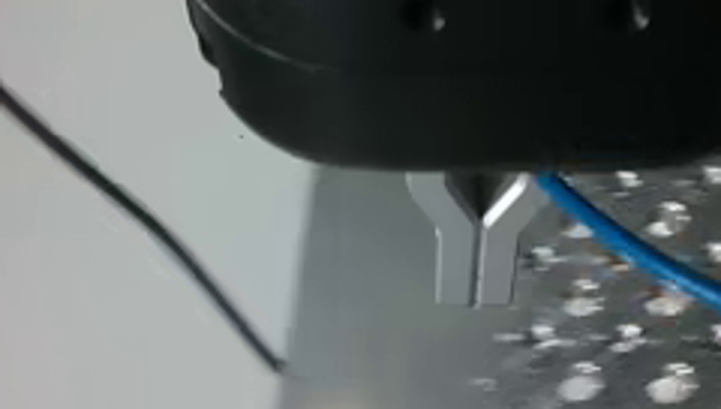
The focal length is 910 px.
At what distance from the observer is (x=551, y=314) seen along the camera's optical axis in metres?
0.211

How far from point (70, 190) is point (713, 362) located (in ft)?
0.593

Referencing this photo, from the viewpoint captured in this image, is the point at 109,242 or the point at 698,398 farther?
the point at 109,242

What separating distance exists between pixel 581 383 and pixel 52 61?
0.634 feet

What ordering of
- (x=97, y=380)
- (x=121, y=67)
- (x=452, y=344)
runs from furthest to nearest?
(x=121, y=67) → (x=97, y=380) → (x=452, y=344)

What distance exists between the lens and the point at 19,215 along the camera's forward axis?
270 mm

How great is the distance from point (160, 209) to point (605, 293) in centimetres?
12.4

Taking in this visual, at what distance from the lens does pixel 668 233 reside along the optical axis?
0.700ft

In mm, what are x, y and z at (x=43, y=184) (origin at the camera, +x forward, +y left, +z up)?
(273, 92, 6)

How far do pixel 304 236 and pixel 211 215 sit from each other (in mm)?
30

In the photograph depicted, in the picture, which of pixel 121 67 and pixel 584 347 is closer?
pixel 584 347

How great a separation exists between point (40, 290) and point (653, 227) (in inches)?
6.45

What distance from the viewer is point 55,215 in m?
0.267

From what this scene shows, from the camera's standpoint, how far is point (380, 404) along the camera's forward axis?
212 mm

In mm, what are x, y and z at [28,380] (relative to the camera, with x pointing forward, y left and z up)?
(243, 87, -46)

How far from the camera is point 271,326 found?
0.230 m

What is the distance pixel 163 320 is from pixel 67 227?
46 mm

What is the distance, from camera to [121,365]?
0.778 ft

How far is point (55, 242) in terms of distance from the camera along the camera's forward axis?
0.262 m

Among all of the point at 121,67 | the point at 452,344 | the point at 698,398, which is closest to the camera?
the point at 698,398

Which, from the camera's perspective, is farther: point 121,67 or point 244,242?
point 121,67

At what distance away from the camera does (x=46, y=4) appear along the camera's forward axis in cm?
30.9

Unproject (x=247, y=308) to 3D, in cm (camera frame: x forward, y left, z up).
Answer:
(23.4, 2.9, -2.7)
